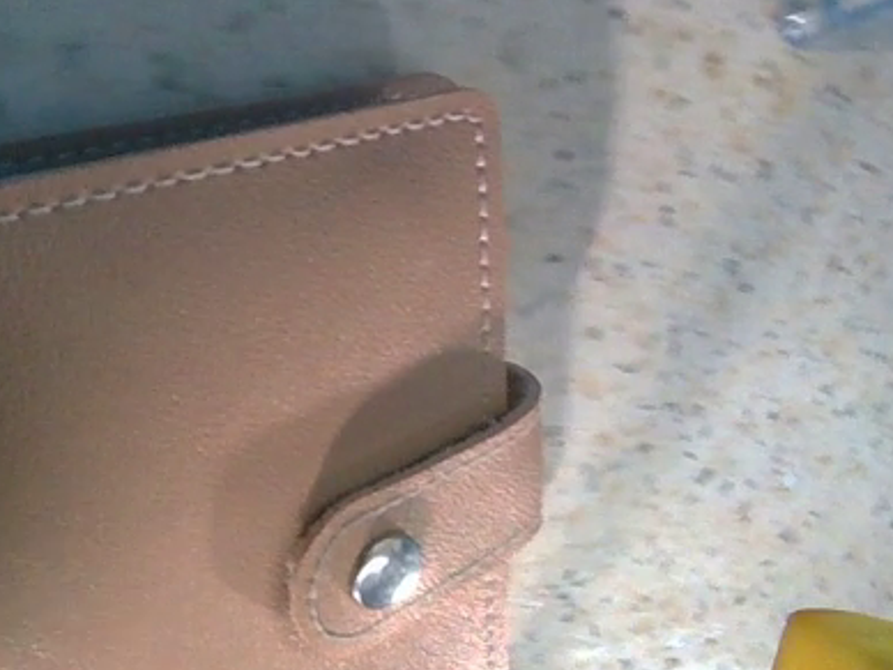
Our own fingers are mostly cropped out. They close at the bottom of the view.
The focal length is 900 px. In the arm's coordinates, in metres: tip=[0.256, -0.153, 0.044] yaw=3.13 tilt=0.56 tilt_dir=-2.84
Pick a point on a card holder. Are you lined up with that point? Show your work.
Card holder: at (178, 468)
Where the gripper would land: (302, 604)
Error right in the image ~ -0.013 m
Error up in the image ~ 0.019 m
Image right, in the arm's axes = (cos(yaw), sin(yaw)) = (cos(3.13), sin(3.13)) = (-1.000, 0.012)
Image up, in the arm's axes = (-sin(yaw), cos(yaw)) = (-0.012, -1.000)
Move = error right * image right + error up * image up = -0.013 * (-1.000, 0.012) + 0.019 * (-0.012, -1.000) = (0.013, -0.019) m
Target = tip + move = (0.256, -0.153) + (0.013, -0.019) = (0.269, -0.172) m
Length of the move = sqrt(0.013**2 + (-0.019)**2) = 0.023 m
Lined up (within 0.02 m)? 0.023 >= 0.02, so no
